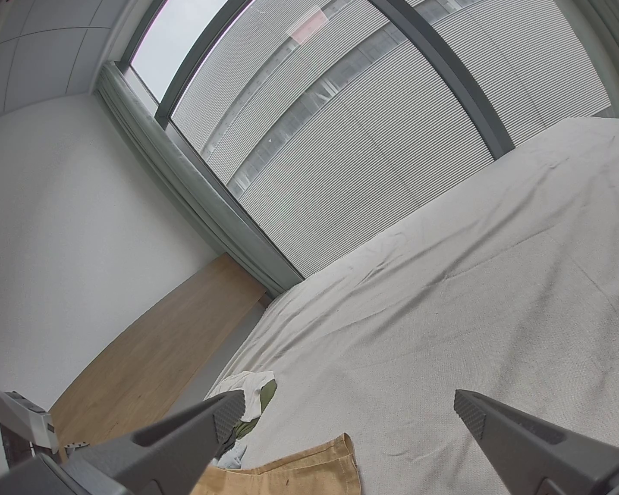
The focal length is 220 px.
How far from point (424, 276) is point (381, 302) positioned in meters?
0.12

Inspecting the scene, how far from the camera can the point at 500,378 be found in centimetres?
15.8

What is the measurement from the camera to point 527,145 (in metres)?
0.61

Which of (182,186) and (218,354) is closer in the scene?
(218,354)

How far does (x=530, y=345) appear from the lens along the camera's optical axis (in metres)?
0.16

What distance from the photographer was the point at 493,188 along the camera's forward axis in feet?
1.80

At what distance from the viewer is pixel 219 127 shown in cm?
135.7

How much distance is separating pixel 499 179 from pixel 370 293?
1.875 ft

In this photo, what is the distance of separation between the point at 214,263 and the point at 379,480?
4.788 ft

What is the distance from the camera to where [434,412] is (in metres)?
0.19

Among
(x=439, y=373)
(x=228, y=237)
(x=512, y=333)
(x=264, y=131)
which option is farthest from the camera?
(x=228, y=237)

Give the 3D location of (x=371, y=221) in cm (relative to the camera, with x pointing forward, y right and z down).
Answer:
(120.3, 33.7, -14.7)

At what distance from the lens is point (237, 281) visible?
57.21 inches

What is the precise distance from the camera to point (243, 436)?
1.394ft

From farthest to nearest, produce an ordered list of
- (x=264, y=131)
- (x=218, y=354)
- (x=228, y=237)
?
(x=228, y=237) → (x=264, y=131) → (x=218, y=354)

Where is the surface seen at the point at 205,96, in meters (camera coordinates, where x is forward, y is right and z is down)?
(1.311, -0.706, -0.999)

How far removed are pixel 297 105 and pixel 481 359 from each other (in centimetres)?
132.7

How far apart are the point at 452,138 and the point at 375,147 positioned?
0.38 meters

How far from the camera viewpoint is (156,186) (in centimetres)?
150.4

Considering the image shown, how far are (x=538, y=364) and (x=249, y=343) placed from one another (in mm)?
1149

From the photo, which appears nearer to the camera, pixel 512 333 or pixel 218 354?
pixel 512 333

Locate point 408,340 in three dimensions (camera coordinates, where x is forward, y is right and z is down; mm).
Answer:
(326, 164, 153)

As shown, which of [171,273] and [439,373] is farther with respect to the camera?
[171,273]
